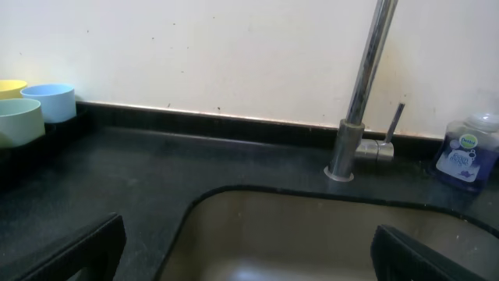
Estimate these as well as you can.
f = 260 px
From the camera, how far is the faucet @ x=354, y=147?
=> roughly 37.0 cm
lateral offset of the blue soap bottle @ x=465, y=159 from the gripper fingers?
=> right: 31.3 cm
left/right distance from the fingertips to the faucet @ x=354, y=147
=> right: 13.6 cm
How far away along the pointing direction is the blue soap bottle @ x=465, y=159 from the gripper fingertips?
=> roughly 26.0 cm
